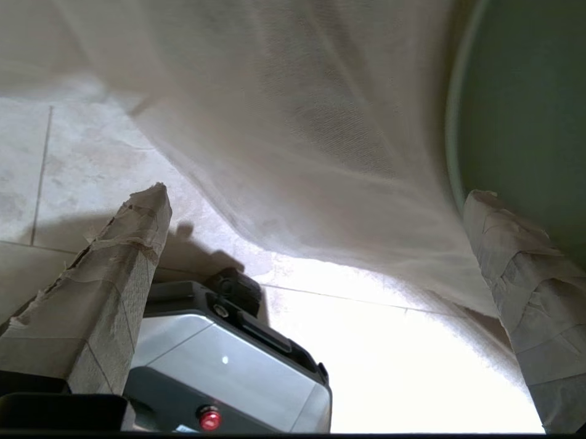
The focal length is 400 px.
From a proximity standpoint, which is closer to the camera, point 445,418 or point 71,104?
point 71,104

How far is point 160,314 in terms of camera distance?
439 mm

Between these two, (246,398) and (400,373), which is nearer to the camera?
(246,398)

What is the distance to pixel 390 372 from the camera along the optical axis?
2.928 ft

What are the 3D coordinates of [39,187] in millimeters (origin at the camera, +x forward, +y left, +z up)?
(578, 372, 47)

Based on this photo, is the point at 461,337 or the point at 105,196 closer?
the point at 105,196

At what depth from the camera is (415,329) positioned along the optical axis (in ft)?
2.853

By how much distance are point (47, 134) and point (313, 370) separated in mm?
497

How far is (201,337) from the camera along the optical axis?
0.455m

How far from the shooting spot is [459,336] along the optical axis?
0.903m

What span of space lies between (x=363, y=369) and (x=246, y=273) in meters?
0.365

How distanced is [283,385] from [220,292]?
16.2 cm

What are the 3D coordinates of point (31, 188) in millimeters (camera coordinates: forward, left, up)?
(576, 383, 46)

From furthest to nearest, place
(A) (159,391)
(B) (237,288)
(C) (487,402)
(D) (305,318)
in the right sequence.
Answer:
(C) (487,402) > (D) (305,318) > (B) (237,288) > (A) (159,391)

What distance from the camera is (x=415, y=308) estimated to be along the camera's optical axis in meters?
0.849

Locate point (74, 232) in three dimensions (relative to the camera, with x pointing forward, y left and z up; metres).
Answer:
(0.614, 0.340, -0.020)

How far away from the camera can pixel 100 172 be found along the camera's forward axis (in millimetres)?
593

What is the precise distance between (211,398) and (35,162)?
41.3 cm

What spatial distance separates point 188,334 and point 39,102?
0.379 m

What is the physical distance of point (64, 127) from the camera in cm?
55.7

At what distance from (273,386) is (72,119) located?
458 millimetres

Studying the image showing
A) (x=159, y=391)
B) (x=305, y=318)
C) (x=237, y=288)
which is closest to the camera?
(x=159, y=391)

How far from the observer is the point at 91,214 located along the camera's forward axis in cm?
61.1
